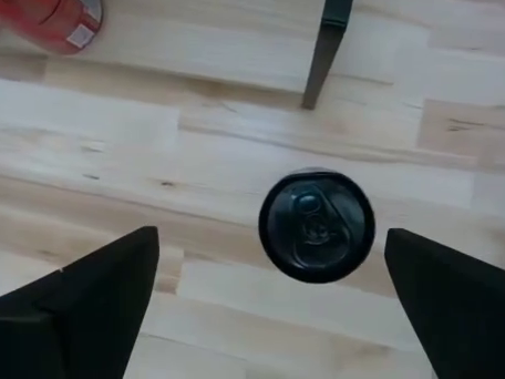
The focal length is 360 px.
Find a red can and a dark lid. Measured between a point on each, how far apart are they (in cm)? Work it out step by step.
Red can: at (49, 9), depth ~ 24.5 cm
Dark lid: at (317, 216), depth ~ 16.7 cm
Difference across the image ~ 21.4 cm
Depth difference = 24.5 - 16.7 = 7.8 cm
Total distance = sqrt(difference across the image**2 + depth difference**2) = sqrt(21.4**2 + 7.8**2) = 22.8 cm
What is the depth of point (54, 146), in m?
0.364
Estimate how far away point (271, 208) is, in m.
0.171
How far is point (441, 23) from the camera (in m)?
0.310
